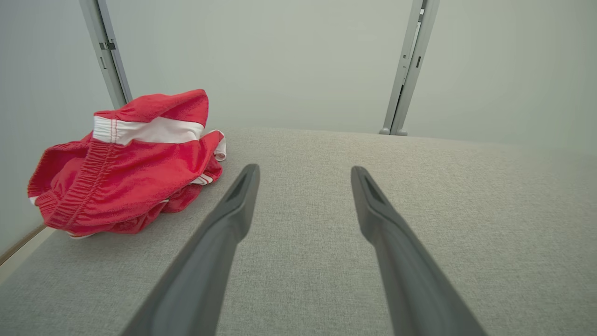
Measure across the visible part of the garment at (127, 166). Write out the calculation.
True size ≈ 12.1 cm
Endpoints: (100, 111), (154, 218)
Apparent size = √((154 − 100)² + (218 − 111)²) = 120 px
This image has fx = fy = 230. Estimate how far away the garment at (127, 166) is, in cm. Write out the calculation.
Depth = focal length × true size / apparent size = 230 × 12.1 / 120 = 23.2 cm
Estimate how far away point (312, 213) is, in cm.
28.7
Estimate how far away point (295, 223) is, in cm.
27.2
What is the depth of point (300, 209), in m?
0.291
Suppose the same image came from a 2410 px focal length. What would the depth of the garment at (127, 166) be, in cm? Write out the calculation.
Depth = focal length × true size / apparent size = 2410 × 12.1 / 120 = 243.0 cm
